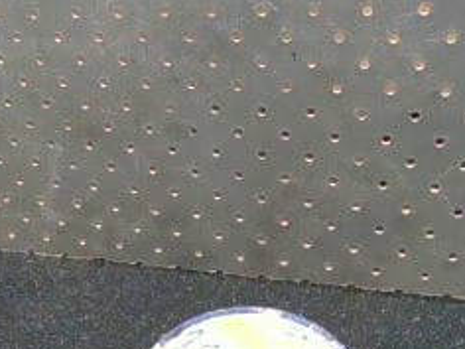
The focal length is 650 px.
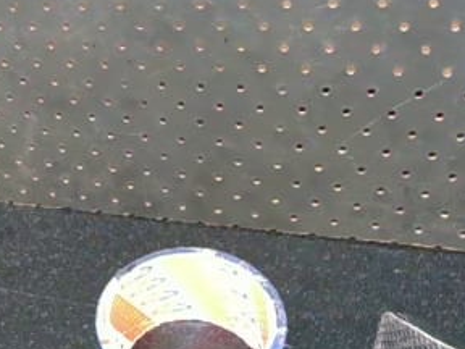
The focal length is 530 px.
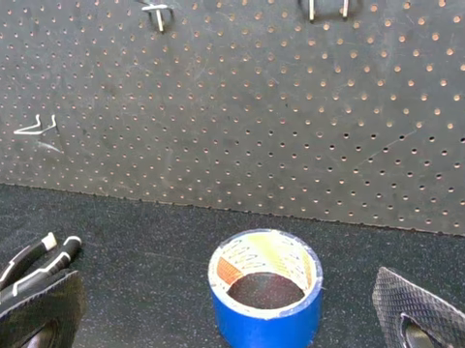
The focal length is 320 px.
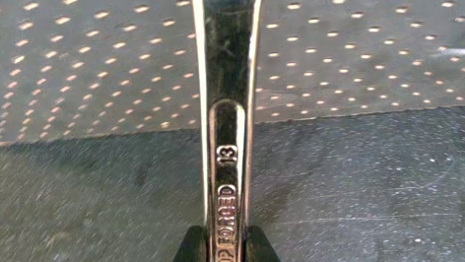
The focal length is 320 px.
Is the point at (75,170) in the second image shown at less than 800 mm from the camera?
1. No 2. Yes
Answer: 2
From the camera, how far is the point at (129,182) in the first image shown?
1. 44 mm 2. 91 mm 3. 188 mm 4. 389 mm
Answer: 4
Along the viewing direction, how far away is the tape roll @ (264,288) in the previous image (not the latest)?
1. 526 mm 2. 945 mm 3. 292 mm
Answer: 3
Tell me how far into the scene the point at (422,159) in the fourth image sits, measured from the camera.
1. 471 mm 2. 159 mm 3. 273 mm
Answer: 3
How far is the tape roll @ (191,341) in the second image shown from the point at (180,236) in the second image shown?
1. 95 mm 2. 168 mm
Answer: 1
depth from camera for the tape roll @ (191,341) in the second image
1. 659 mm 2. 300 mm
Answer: 2
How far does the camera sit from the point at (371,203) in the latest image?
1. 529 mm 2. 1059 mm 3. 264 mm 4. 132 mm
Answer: 3
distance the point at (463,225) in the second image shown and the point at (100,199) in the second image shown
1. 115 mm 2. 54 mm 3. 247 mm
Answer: 3
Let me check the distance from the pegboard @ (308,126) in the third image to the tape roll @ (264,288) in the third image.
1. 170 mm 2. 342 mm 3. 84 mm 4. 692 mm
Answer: 1
